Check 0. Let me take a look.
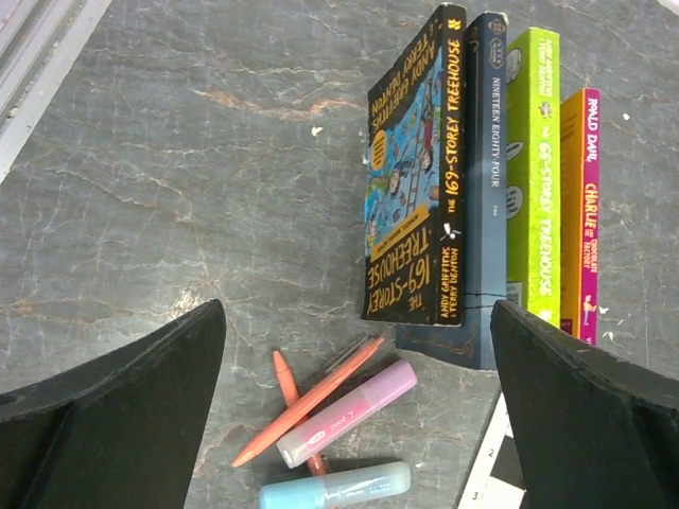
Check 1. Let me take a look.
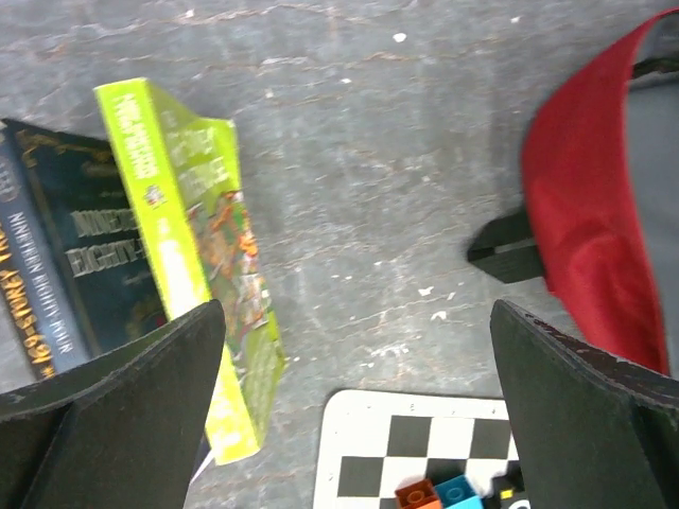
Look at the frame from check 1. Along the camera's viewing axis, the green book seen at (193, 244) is 0.23 metres out.
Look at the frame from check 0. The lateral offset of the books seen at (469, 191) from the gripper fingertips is 0.06 metres right.
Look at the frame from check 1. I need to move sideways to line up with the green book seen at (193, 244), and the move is 0.08 metres left.
